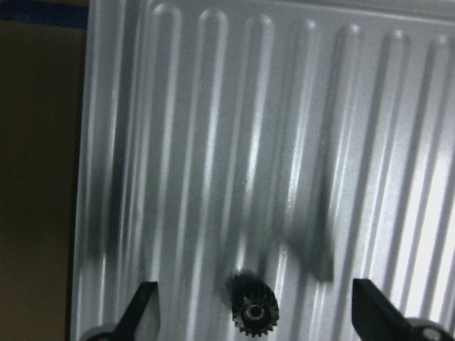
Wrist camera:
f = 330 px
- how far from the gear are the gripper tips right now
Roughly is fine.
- 8 millimeters
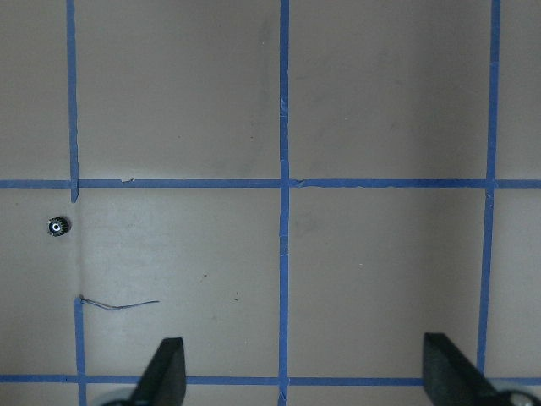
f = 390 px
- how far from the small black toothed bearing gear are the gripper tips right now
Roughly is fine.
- 397 millimeters
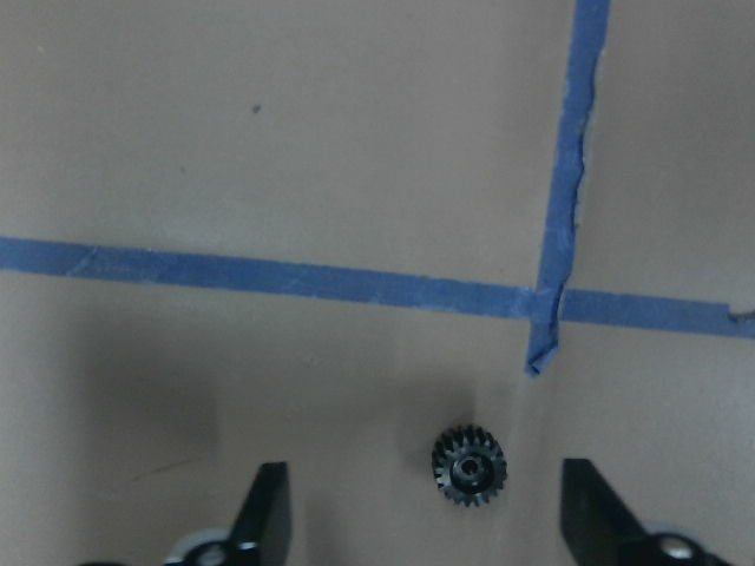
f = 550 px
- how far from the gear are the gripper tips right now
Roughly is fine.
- 15 millimeters
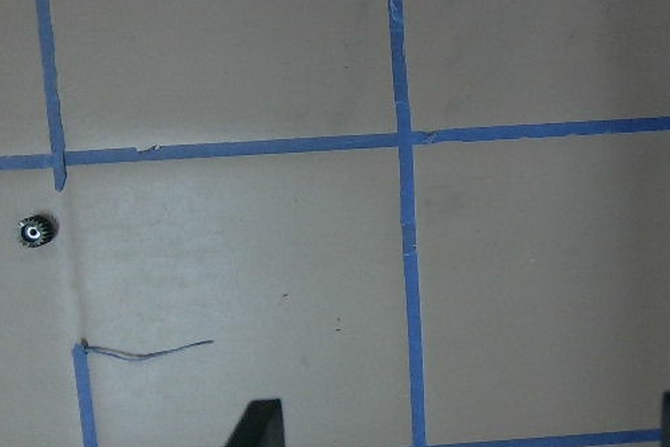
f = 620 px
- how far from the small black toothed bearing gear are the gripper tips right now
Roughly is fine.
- 399 millimeters
